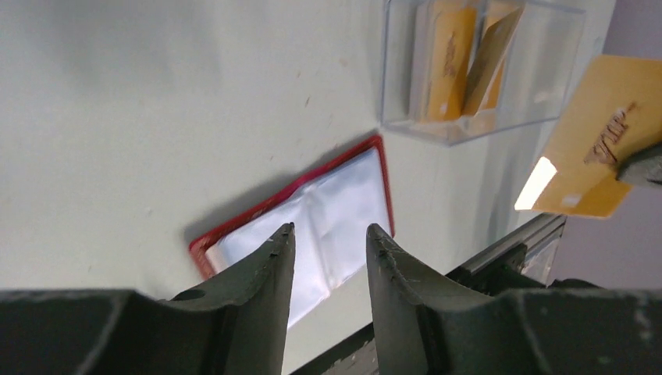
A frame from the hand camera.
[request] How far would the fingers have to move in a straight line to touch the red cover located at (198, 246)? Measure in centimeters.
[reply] 8.5 centimeters
